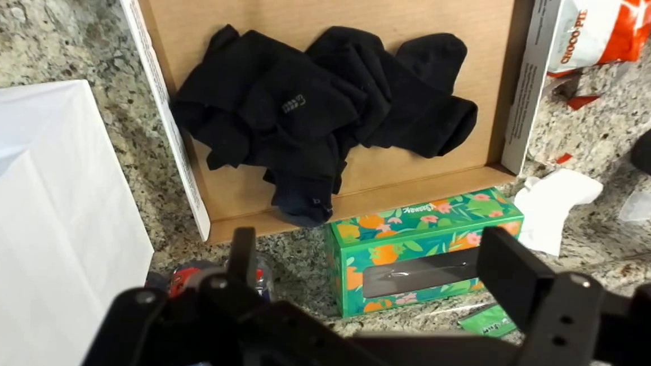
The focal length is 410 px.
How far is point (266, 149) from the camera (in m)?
0.422
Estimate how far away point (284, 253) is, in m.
0.577
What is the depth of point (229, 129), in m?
0.414
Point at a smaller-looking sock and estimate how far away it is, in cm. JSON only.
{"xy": [302, 197], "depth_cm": 45.8}
